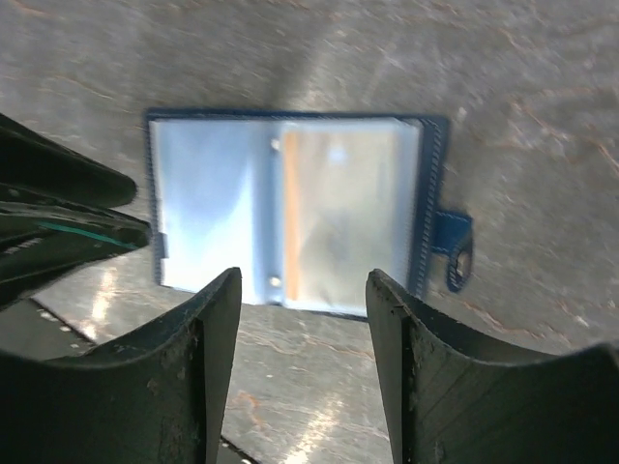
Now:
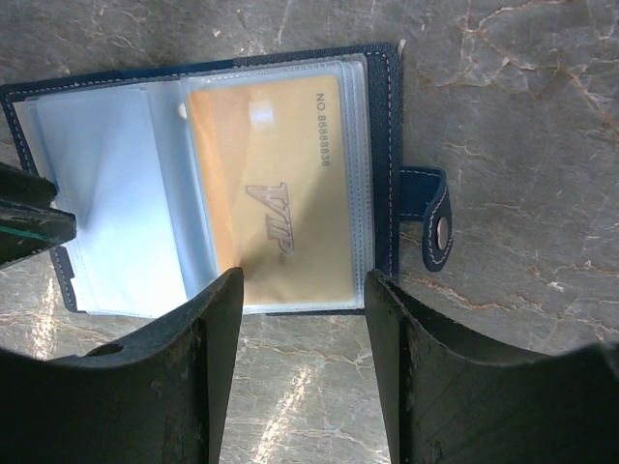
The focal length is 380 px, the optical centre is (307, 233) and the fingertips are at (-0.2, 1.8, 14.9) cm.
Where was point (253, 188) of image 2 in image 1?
[321, 211]
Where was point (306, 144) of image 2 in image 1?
[366, 183]
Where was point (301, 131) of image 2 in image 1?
[364, 172]
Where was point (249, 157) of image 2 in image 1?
[321, 186]
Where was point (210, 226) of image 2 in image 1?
[284, 236]
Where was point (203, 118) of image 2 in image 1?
[291, 153]
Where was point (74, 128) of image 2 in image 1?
[193, 146]
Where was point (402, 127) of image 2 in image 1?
[443, 178]
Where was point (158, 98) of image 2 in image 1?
[258, 133]
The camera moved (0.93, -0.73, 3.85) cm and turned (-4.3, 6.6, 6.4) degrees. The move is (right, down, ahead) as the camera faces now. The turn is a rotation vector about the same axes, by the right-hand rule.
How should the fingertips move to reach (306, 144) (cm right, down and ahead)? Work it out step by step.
Match in image 1: (366, 183)
Lens distortion: too large to triangulate
Depth ≈ 13.6 cm
Right of the camera = (x - centre x) × depth / focal length = (306 - 307) × 13.6 / 380 = 0.0 cm
Down from the camera = (y - centre y) × depth / focal length = (144 - 233) × 13.6 / 380 = -3.2 cm
Offset = (right, down, depth) - fingertips = (0.0, -3.2, 13.6) - (-0.2, 1.8, 14.9) = (0.2, -5.0, -1.3) cm
If I closed now, would that point be between the fingertips? no
